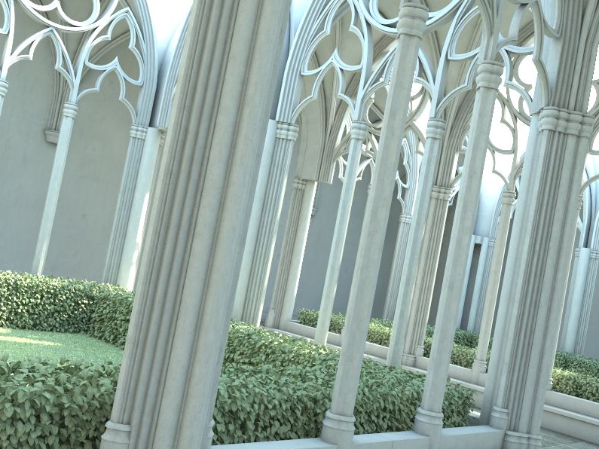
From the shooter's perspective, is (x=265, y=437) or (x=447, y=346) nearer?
(x=265, y=437)

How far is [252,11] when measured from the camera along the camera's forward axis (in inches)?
155

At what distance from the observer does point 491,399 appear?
7.29 meters

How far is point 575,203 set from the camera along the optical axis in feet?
23.5

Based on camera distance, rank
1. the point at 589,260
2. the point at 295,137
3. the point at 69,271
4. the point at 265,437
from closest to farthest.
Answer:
the point at 265,437
the point at 295,137
the point at 69,271
the point at 589,260

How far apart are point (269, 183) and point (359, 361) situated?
5629 mm

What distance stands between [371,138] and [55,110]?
25.1ft

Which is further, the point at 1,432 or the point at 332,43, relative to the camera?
the point at 332,43

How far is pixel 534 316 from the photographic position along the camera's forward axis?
23.3 feet

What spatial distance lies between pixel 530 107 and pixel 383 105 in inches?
489

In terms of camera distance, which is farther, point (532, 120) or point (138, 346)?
point (532, 120)

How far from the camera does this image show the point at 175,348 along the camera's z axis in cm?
379

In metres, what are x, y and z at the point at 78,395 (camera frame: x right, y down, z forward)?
(-1.30, 1.01, 3.93)

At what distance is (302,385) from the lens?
18.8 feet

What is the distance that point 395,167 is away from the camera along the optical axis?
17.2ft

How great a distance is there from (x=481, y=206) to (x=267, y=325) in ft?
33.3

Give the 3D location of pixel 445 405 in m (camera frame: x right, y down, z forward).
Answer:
(1.52, 1.89, 6.91)

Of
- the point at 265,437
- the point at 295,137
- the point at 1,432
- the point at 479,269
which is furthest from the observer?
the point at 479,269

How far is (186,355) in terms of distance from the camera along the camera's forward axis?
380cm

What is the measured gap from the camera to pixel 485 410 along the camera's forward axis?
732cm

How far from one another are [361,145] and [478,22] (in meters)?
4.78

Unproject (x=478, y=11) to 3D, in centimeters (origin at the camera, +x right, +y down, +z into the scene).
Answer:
(224, -267, 843)

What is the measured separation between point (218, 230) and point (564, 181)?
472cm
